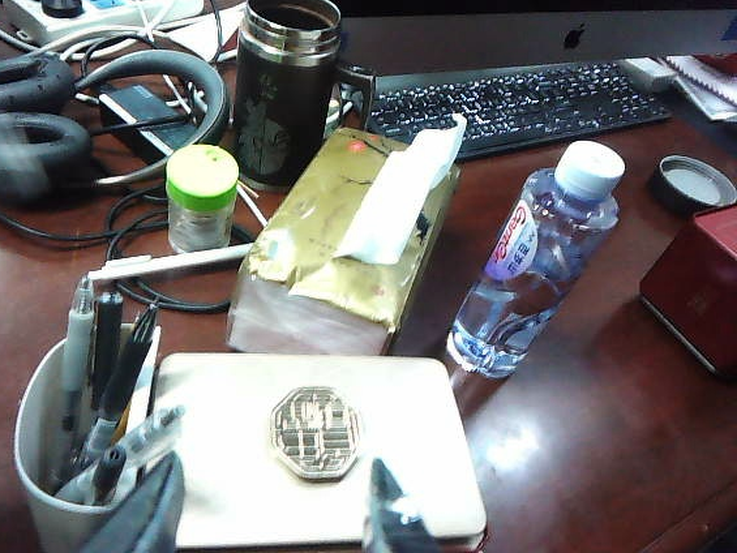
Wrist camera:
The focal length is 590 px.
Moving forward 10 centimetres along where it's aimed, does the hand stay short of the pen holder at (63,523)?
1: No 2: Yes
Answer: 1
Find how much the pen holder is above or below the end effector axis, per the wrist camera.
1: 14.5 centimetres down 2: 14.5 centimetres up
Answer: 1
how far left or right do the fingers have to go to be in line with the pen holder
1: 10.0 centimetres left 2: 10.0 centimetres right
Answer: 1
